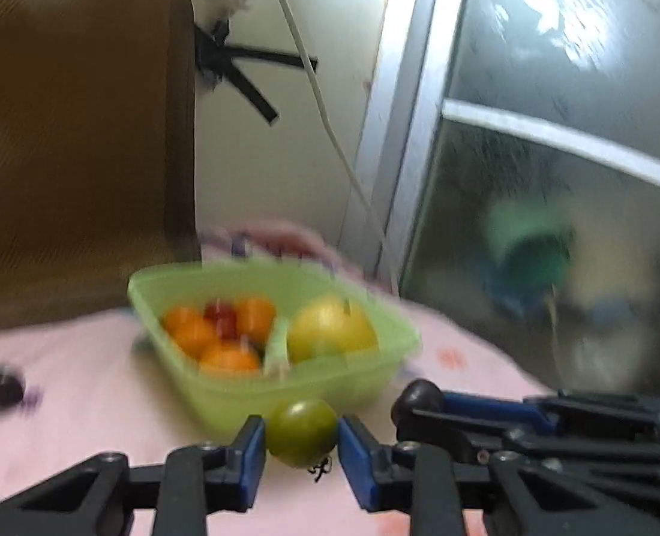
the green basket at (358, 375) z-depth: 27 centimeters
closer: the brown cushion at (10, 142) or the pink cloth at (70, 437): the pink cloth
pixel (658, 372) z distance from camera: 39 centimeters
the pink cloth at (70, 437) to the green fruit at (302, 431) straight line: 16 centimeters
